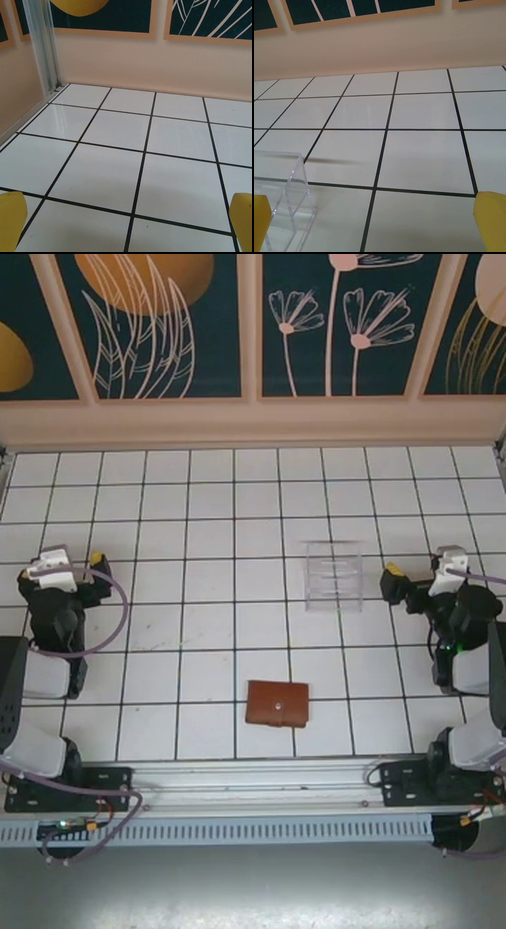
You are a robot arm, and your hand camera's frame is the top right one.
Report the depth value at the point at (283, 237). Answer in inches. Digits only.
7.4
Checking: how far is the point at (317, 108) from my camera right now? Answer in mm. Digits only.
371
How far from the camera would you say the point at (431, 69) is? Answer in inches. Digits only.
18.5
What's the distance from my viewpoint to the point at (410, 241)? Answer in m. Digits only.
0.175
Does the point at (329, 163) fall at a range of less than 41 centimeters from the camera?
Yes
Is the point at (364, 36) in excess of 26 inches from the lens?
No
